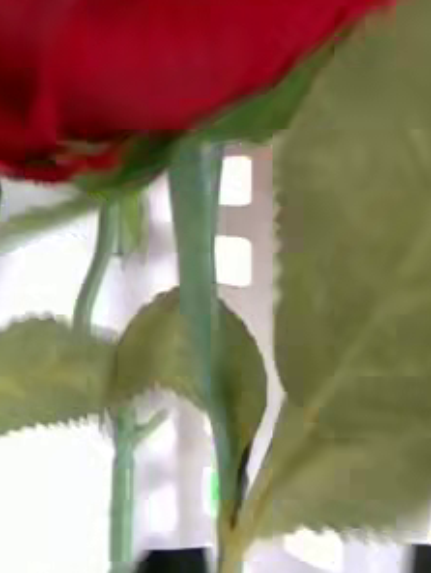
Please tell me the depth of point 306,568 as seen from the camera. 22 cm
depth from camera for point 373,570 20 cm
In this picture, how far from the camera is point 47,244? 23 cm
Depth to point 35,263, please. 23 cm
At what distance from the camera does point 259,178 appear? 23 cm
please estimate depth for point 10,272 23 cm
